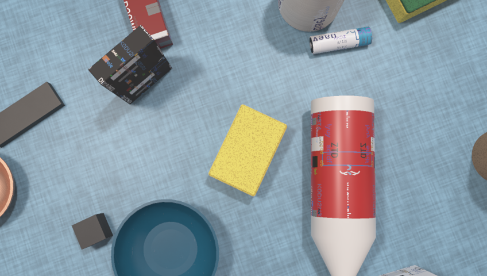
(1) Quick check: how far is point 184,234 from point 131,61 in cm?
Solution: 20.6
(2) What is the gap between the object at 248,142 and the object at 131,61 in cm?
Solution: 9.6
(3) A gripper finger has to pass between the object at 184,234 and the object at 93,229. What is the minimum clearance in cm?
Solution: 1.3
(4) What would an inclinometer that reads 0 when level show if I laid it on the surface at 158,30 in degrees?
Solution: 0
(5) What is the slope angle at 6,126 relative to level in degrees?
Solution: 0
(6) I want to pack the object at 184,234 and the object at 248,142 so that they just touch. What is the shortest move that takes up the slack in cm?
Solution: 3.8
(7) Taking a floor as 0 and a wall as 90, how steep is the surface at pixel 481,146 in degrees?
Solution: 89
